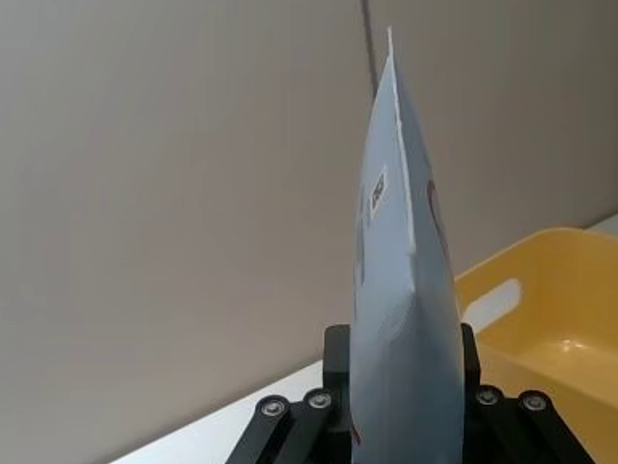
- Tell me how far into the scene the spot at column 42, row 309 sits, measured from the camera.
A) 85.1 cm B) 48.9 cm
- B
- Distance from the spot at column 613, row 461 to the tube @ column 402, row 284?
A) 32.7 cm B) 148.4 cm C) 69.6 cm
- A
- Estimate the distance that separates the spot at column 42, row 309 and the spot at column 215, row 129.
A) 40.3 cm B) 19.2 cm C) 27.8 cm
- B
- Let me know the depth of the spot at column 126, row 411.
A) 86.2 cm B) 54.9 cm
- B
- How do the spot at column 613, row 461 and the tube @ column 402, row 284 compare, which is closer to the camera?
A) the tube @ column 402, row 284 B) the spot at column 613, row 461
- A
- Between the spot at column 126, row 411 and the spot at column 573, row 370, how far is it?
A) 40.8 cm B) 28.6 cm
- A
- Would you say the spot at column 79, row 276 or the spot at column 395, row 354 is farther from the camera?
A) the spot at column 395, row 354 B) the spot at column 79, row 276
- B
